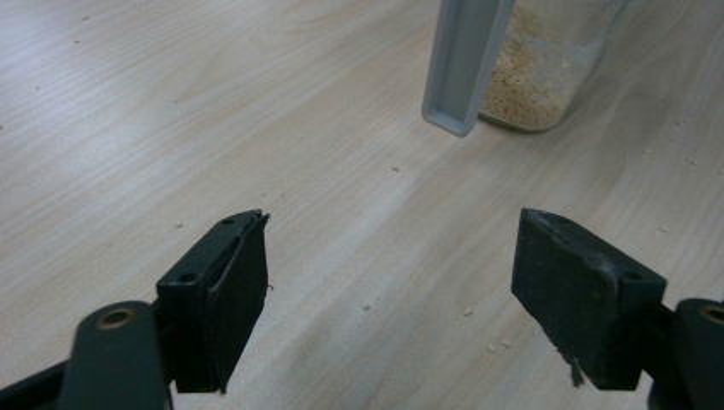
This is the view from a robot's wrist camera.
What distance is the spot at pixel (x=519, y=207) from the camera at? Depth: 15.4 cm.
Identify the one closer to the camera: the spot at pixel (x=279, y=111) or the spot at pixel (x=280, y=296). That would be the spot at pixel (x=280, y=296).
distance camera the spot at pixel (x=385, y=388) Roughly 11.8 cm from the viewpoint.
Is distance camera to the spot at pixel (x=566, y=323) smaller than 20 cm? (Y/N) Y
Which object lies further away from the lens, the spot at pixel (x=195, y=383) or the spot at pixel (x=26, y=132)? The spot at pixel (x=26, y=132) is more distant.
